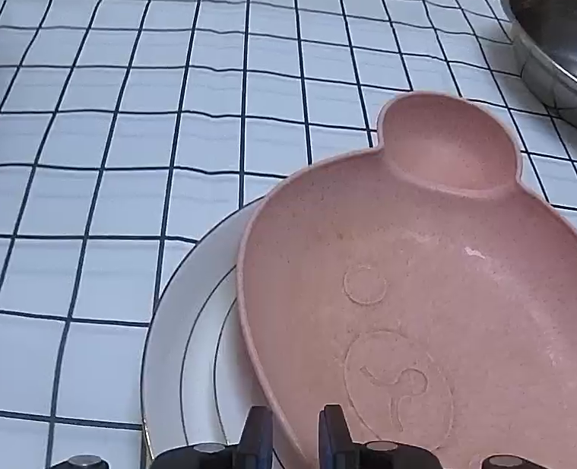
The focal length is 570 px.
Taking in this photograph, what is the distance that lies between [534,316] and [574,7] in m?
0.35

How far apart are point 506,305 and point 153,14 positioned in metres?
0.31

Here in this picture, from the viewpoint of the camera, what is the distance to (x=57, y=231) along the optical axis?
0.26 metres

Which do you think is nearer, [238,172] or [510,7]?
[238,172]

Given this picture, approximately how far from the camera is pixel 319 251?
0.24 metres

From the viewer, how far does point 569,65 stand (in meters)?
0.45

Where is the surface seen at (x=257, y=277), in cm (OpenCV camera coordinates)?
(-1.2, 1.6, 21.0)

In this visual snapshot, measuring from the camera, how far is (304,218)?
0.24 metres

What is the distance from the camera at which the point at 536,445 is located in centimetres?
19.6

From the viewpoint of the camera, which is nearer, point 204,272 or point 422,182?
point 204,272

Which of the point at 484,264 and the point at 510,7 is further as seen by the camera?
the point at 510,7

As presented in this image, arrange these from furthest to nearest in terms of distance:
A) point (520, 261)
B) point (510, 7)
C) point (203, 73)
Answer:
point (510, 7) → point (203, 73) → point (520, 261)

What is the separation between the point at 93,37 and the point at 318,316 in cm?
26.4

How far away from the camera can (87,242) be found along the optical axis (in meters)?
0.26

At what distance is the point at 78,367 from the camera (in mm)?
218

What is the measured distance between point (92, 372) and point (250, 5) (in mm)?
305

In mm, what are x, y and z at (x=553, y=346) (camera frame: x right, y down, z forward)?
(113, 46, 221)

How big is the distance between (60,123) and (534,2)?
1.266 ft

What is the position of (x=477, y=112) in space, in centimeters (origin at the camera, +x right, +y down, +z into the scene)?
(9.3, -6.2, 26.8)

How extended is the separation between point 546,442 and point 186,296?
153mm

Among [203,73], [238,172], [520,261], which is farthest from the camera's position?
[203,73]

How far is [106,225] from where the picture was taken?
0.877ft

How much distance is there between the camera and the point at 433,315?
0.24 metres
